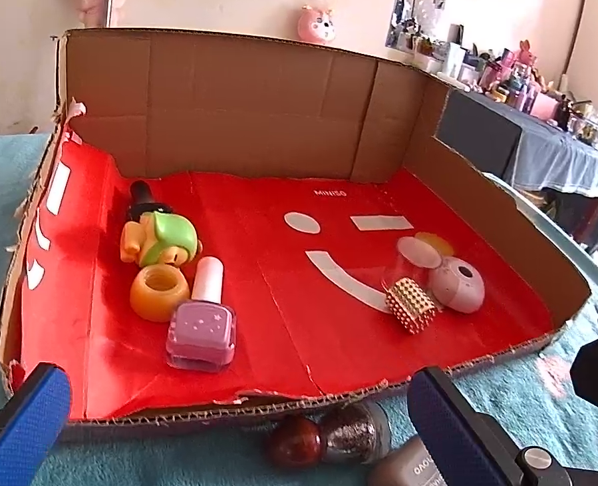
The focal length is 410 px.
Q1. Please identify which of the point at (288, 353) and the point at (519, 306) is nearest the camera.
A1. Comparing the point at (288, 353) with the point at (519, 306), the nearer to the camera is the point at (288, 353).

Q2. The point at (229, 271) vs the point at (189, 298): is the first one farther from the camera? Answer yes or no.
A2. yes

Q3. Would the point at (192, 23) be more than 200 cm from the camera in this shot? Answer yes or no.
A3. no

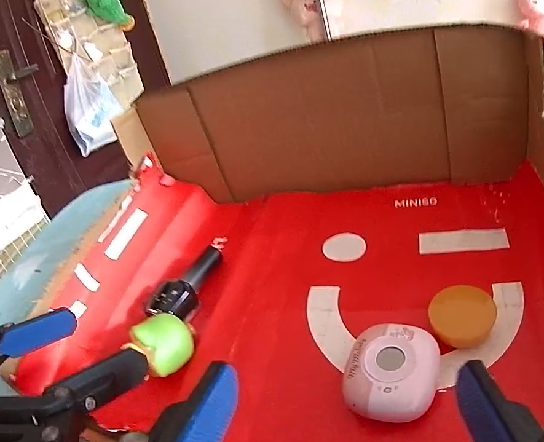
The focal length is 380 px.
Q4. Please identify which of the point at (494, 396) and the point at (490, 197) is nearest the camera.
A4. Comparing the point at (494, 396) with the point at (490, 197), the nearer to the camera is the point at (494, 396).

Q5. The point at (366, 21) vs the point at (286, 198): is the first one farther from the camera? Answer yes or no.
A5. yes

Q6. Would the point at (524, 230) be more than 50 cm from the camera in this shot? Answer yes or no.
A6. no

